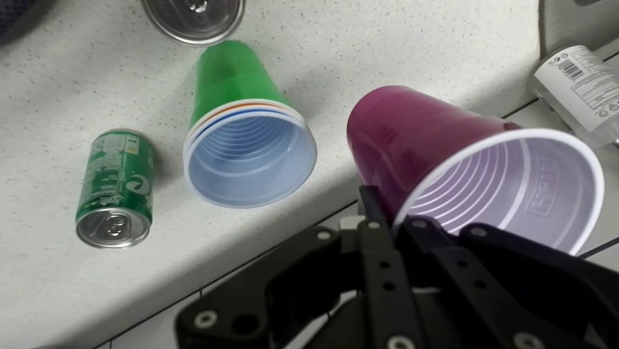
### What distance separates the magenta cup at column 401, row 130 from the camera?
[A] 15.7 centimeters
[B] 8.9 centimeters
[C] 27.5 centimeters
A

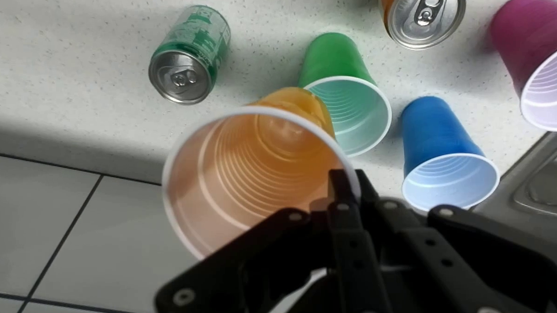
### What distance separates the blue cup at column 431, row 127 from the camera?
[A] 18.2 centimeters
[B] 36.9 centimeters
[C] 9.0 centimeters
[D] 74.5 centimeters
B

